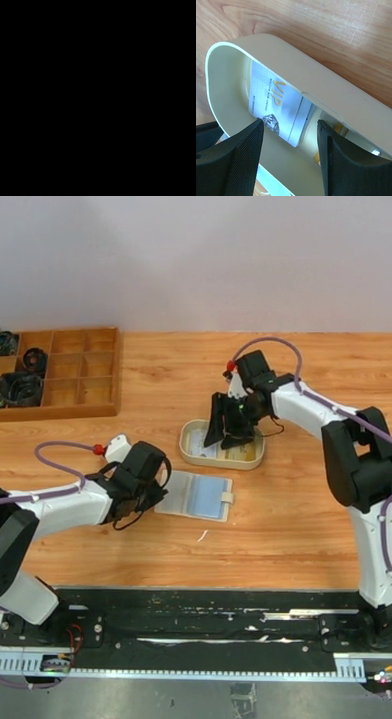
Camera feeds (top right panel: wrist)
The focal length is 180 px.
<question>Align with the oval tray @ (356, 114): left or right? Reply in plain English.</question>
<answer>To line up with the oval tray @ (356, 114), the gripper must shift right.</answer>
